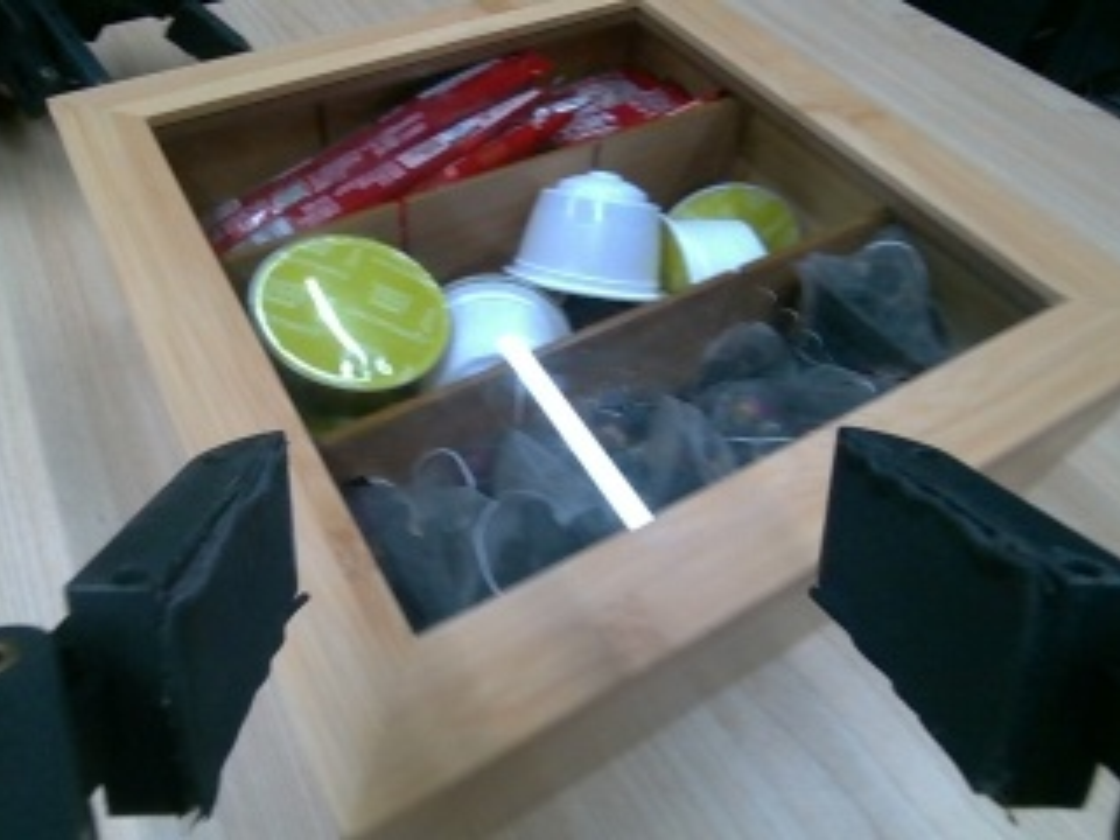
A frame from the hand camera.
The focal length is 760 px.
Operator: In normalised coordinates running from -1 at the right edge to +1 at the left edge, is the lid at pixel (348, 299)'s horizontal coordinate negative or positive?
Robot: positive
Operator: With the camera held level facing north, which way from centre lies the lid, east or west?
Robot: west
